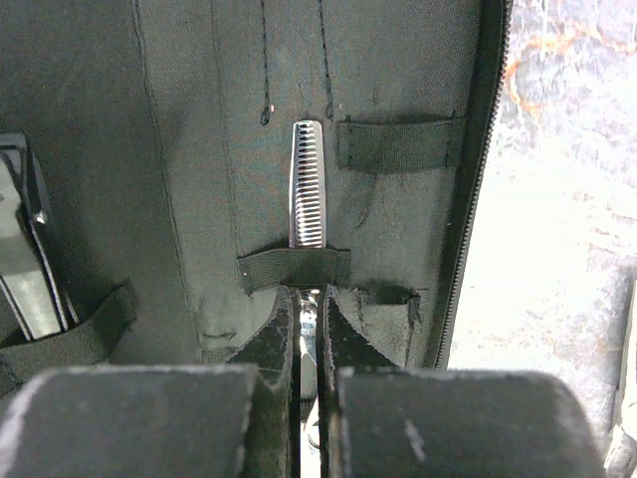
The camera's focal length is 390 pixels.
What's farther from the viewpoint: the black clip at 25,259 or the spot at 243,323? Farther: the spot at 243,323
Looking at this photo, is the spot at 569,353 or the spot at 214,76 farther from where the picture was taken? The spot at 569,353 lies farther out.
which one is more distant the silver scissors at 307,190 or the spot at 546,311 The spot at 546,311 lies farther out.
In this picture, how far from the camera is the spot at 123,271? 148 millimeters.
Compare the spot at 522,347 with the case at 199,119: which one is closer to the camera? It looks like the case at 199,119 is nearer.
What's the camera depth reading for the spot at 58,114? Estimated at 127 millimeters.
